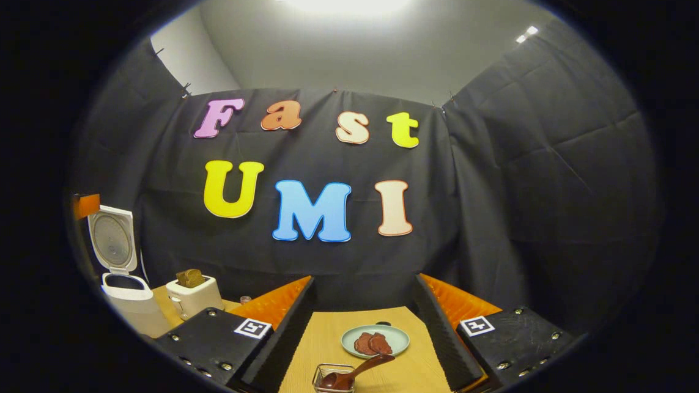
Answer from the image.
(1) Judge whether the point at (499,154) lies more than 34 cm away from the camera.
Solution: yes
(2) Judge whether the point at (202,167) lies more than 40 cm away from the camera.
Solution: yes
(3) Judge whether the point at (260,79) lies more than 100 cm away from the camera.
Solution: yes
